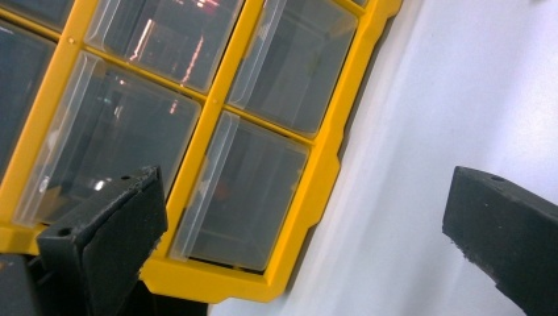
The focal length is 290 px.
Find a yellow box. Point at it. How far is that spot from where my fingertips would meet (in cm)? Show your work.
Where the fingertips would meet: at (303, 177), depth ≈ 11.4 cm
Yellow box: at (263, 62), depth ≈ 21.9 cm
Forward = object depth - fingertip depth = 21.9 - 11.4 = 10.5 cm
Right of the fingertips ≈ -2.1 cm
Down from the fingertips ≈ -8.1 cm
Total distance = sqrt(forward^2 + right^2 + down^2) = sqrt(10.5^2 + (-2.1)^2 + (-8.1)^2) = 13.4 cm
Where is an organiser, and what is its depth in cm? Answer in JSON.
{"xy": [25, 50], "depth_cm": 17.6}
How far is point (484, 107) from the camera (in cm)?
14.6
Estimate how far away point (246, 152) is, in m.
0.224
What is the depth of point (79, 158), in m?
0.186
